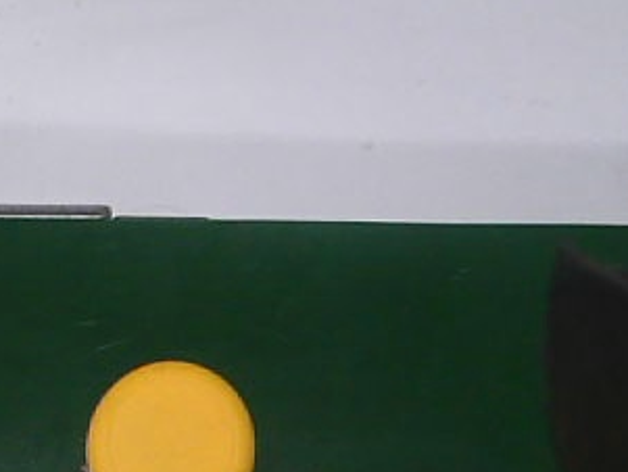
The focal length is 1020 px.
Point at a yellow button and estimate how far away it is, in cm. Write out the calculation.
Position in the image: (172, 427)
Opposite edges: (86, 449), (253, 449)
Apparent size = 253 − 86 = 167 px
Physical size ≈ 3.8 cm
Depth = focal length × physical size / apparent size = 1020 × 3.8 / 167 = 23.2 cm
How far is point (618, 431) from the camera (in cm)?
9.9
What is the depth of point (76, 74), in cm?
45.3
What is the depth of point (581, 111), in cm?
45.8
